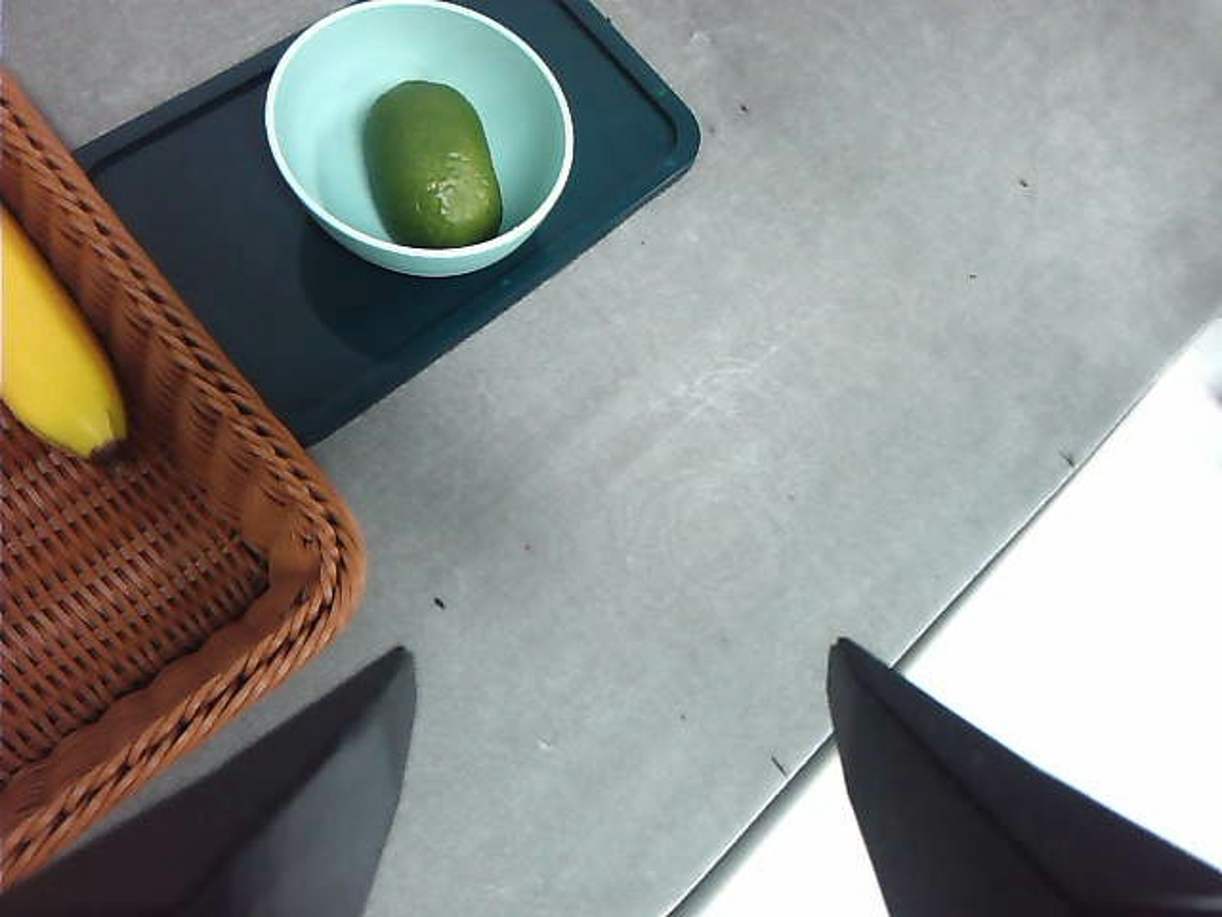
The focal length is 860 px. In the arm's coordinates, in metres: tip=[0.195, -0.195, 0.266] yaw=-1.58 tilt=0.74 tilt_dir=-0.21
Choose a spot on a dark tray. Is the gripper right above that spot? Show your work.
Dark tray: at (231, 287)
Where the gripper would land: (522, 746)
Offset right in the picture: about -0.133 m
Offset up in the picture: about 0.188 m
Picture right, in the arm's axes = (cos(yaw), sin(yaw)) = (cos(-1.58), sin(-1.58)) = (-0.009, -1.000)
Picture up, in the arm's axes = (-sin(yaw), cos(yaw)) = (1.000, -0.009)
Move = offset right * picture right + offset up * picture up = -0.133 * (-0.009, -1.000) + 0.188 * (1.000, -0.009) = (0.189, 0.131) m
Goal = tip + move = (0.195, -0.195) + (0.189, 0.131) = (0.384, -0.064) m
Length of the move = sqrt(0.189^2 + 0.131^2) = 0.230 m
Lined up (within 0.02 m)? 0.230 >= 0.02, so no
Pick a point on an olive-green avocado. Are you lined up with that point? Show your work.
Olive-green avocado: at (434, 161)
Where the gripper would land: (522, 746)
Offset right in the picture: about -0.048 m
Offset up in the picture: about 0.231 m
Picture right, in the arm's axes = (cos(yaw), sin(yaw)) = (cos(-1.58), sin(-1.58)) = (-0.009, -1.000)
Picture up, in the arm's axes = (-sin(yaw), cos(yaw)) = (1.000, -0.009)
Move = offset right * picture right + offset up * picture up = -0.048 * (-0.009, -1.000) + 0.231 * (1.000, -0.009) = (0.231, 0.046) m
Goal = tip + move = (0.195, -0.195) + (0.231, 0.046) = (0.426, -0.149) m
Length of the move = sqrt(0.231^2 + 0.046^2) = 0.236 m
Lined up (within 0.02 m)? 0.236 >= 0.02, so no
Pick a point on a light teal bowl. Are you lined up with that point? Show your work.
Light teal bowl: at (319, 161)
Where the gripper would land: (522, 746)
Offset right in the picture: about -0.098 m
Offset up in the picture: about 0.239 m
Picture right, in the arm's axes = (cos(yaw), sin(yaw)) = (cos(-1.58), sin(-1.58)) = (-0.009, -1.000)
Picture up, in the arm's axes = (-sin(yaw), cos(yaw)) = (1.000, -0.009)
Move = offset right * picture right + offset up * picture up = -0.098 * (-0.009, -1.000) + 0.239 * (1.000, -0.009) = (0.240, 0.096) m
Goal = tip + move = (0.195, -0.195) + (0.240, 0.096) = (0.435, -0.099) m
Length of the move = sqrt(0.240^2 + 0.096^2) = 0.258 m
Lined up (within 0.02 m)? 0.258 >= 0.02, so no
